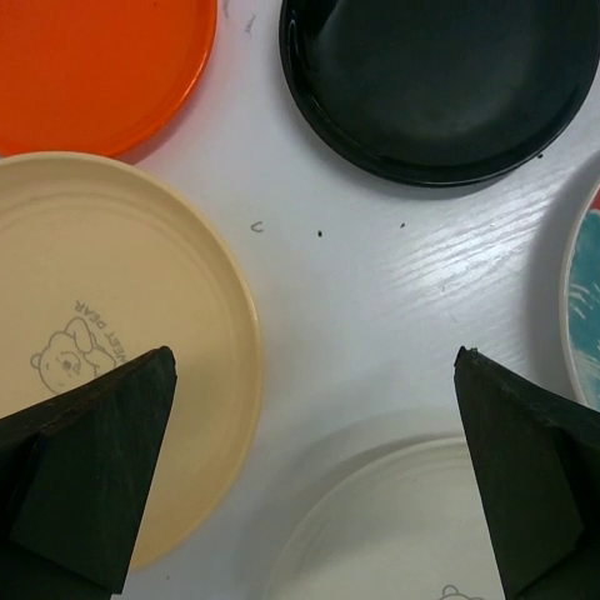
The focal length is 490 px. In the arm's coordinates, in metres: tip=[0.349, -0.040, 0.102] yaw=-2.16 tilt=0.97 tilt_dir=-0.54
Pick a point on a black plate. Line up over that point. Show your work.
Black plate: at (431, 93)
Going straight down, the gripper lands at: (334, 357)
Offset right in the image ≈ 0.050 m
Offset up in the image ≈ 0.128 m
Image right, in the arm's axes = (cos(yaw), sin(yaw)) = (cos(-2.16), sin(-2.16)) = (-0.556, -0.831)
Image up, in the arm's axes = (-sin(yaw), cos(yaw)) = (0.831, -0.556)
Move = offset right · image right + offset up · image up = 0.050 · (-0.556, -0.831) + 0.128 · (0.831, -0.556) = (0.079, -0.113) m
Goal = tip + move = (0.349, -0.040) + (0.079, -0.113) = (0.428, -0.153) m
Length of the move = √(0.079² + (-0.113)²) = 0.138 m
Lined up before moving (within 0.02 m)? 0.138 ≥ 0.02, so no
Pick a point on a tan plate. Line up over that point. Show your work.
Tan plate: at (73, 265)
Going straight down, the gripper lands at: (334, 357)
Offset right in the image ≈ -0.132 m
Offset up in the image ≈ 0.048 m
Image right, in the arm's axes = (cos(yaw), sin(yaw)) = (cos(-2.16), sin(-2.16)) = (-0.556, -0.831)
Image up, in the arm's axes = (-sin(yaw), cos(yaw)) = (0.831, -0.556)
Move = offset right · image right + offset up · image up = -0.132 · (-0.556, -0.831) + 0.048 · (0.831, -0.556) = (0.113, 0.083) m
Goal = tip + move = (0.349, -0.040) + (0.113, 0.083) = (0.462, 0.043) m
Length of the move = √(0.113² + 0.083²) = 0.140 m
Lined up before moving (within 0.02 m)? 0.140 ≥ 0.02, so no
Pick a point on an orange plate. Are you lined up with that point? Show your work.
Orange plate: at (86, 75)
Going straight down, the gripper lands at: (334, 357)
Offset right in the image ≈ -0.125 m
Offset up in the image ≈ 0.146 m
Image right, in the arm's axes = (cos(yaw), sin(yaw)) = (cos(-2.16), sin(-2.16)) = (-0.556, -0.831)
Image up, in the arm's axes = (-sin(yaw), cos(yaw)) = (0.831, -0.556)
Move = offset right · image right + offset up · image up = -0.125 · (-0.556, -0.831) + 0.146 · (0.831, -0.556) = (0.191, 0.023) m
Goal = tip + move = (0.349, -0.040) + (0.191, 0.023) = (0.540, -0.017) m
Length of the move = √(0.191² + 0.023²) = 0.192 m
Lined up (within 0.02 m)? 0.192 ≥ 0.02, so no
